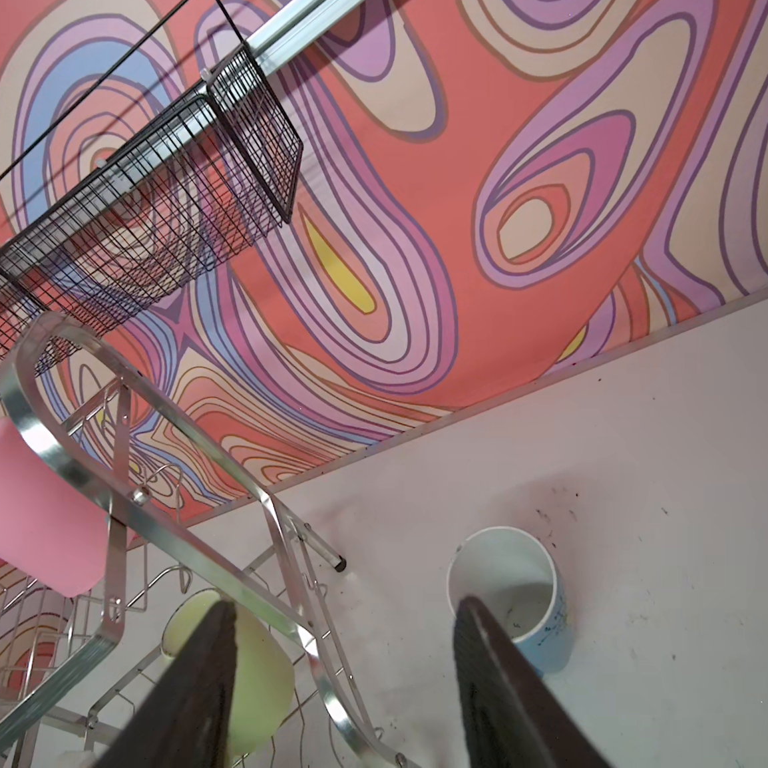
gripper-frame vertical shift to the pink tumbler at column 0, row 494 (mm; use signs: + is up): -92
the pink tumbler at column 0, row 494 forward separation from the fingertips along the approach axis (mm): 142
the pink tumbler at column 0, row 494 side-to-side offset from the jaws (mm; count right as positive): -193
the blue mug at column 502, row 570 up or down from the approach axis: down
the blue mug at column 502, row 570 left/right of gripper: right
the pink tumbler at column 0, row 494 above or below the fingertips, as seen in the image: above
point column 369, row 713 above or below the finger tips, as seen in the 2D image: below
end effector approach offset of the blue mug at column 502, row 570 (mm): 200
